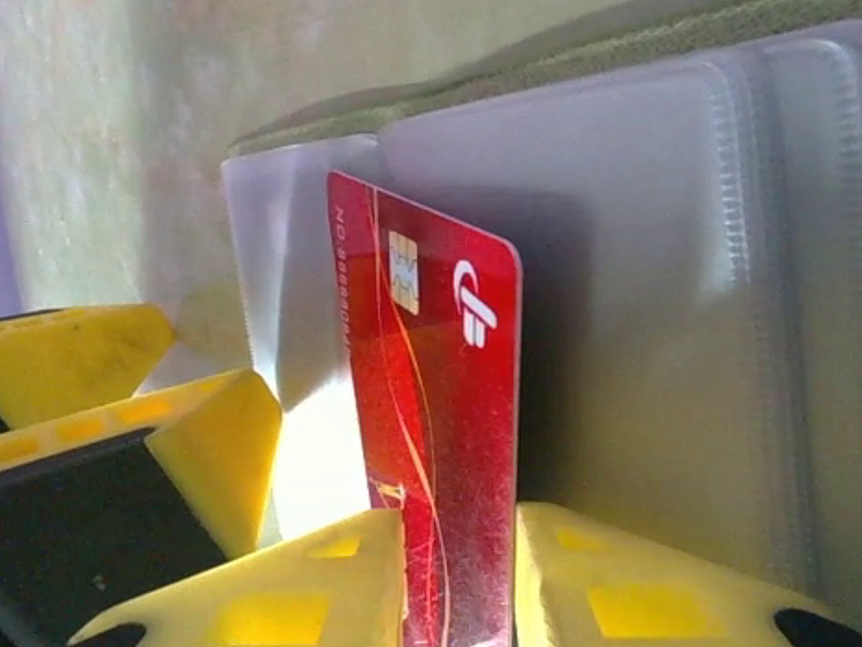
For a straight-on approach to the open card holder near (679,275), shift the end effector 27 millimetres to the right and 34 millimetres up.
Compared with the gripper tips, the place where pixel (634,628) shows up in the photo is lower.
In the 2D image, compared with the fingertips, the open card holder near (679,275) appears higher.
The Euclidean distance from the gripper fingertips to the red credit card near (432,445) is 16 millimetres.
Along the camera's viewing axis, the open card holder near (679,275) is 87 millimetres out.
